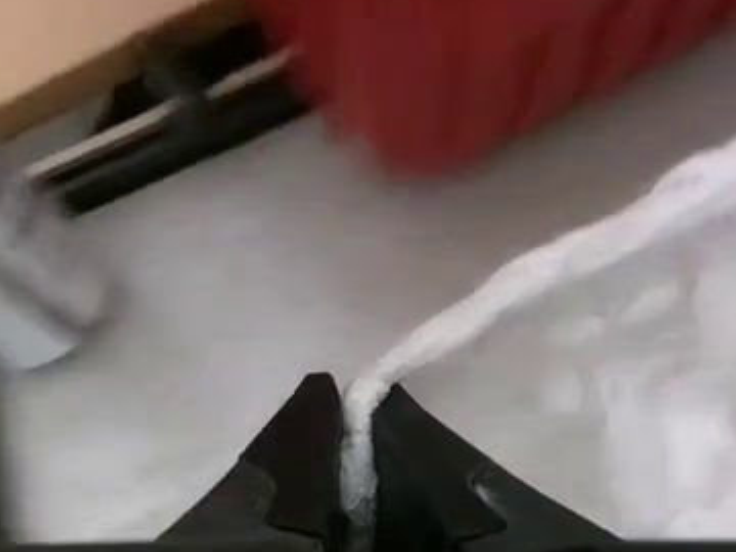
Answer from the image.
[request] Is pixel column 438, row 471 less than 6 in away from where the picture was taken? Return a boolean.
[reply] true
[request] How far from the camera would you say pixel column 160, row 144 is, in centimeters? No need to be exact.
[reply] 31 cm
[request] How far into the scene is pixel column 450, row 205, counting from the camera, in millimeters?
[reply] 297 mm
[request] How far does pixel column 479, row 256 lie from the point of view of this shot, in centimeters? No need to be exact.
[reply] 29 cm
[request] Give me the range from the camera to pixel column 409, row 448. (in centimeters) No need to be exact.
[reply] 8 cm
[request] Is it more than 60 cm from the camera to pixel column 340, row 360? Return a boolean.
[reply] false
